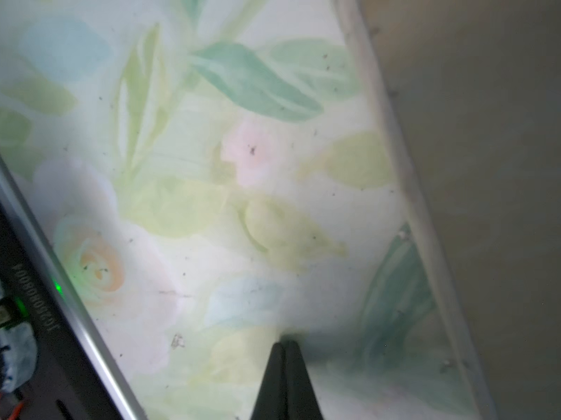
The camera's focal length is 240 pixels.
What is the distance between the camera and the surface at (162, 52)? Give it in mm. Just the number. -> 83
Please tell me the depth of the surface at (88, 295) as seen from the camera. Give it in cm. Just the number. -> 11.2
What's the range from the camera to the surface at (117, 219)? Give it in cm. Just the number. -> 10.0
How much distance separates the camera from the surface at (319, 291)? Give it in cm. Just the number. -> 8.7
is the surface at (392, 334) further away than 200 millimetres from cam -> no
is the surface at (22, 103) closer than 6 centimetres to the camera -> no
